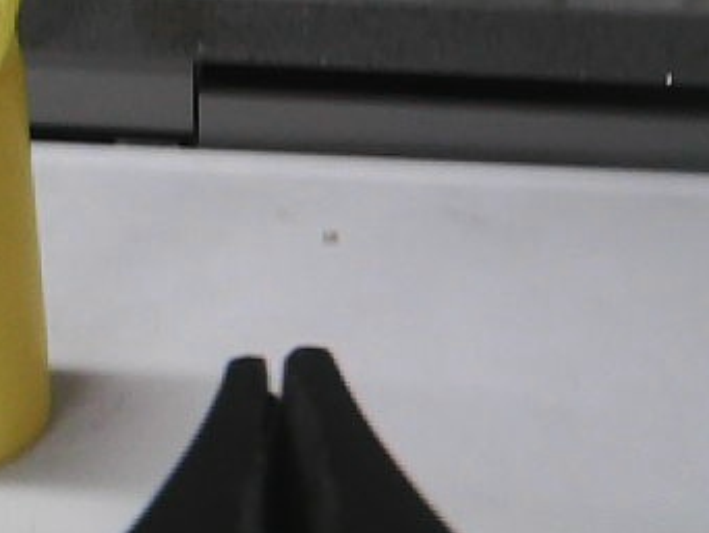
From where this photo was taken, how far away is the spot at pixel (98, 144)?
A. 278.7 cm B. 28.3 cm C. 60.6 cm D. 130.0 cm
C
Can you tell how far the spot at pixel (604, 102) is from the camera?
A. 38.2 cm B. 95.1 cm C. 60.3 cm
C
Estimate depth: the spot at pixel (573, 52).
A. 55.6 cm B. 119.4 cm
A
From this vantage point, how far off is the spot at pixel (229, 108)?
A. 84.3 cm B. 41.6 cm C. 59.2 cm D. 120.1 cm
C
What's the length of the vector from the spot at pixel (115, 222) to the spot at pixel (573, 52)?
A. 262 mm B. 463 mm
A
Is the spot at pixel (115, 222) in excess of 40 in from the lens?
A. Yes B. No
B
